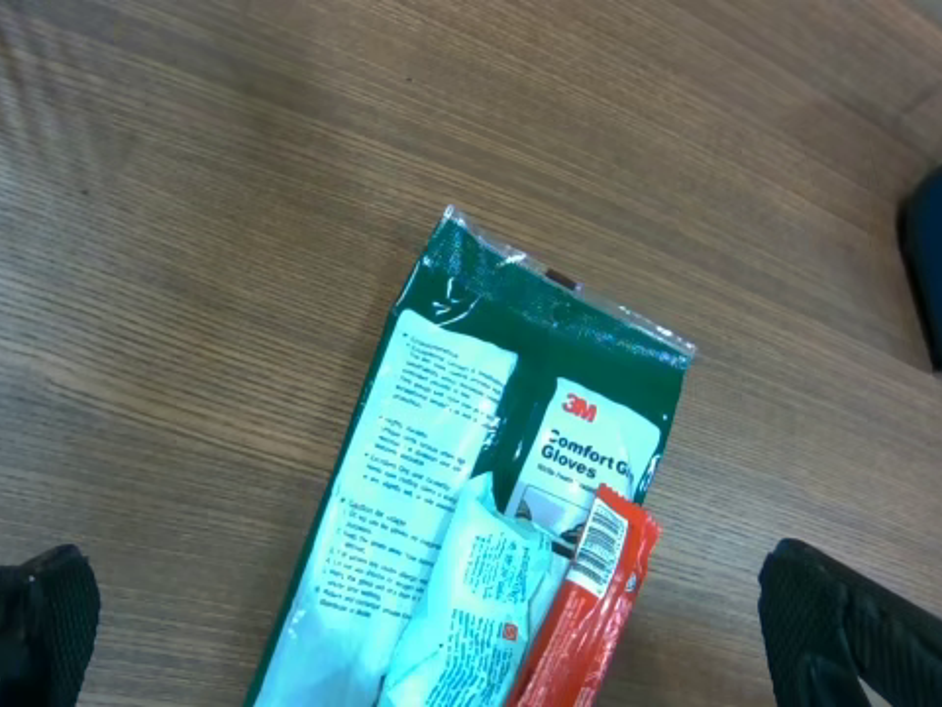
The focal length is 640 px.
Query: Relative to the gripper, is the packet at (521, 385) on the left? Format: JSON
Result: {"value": false}
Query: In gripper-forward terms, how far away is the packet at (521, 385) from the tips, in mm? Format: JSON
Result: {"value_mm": 159}
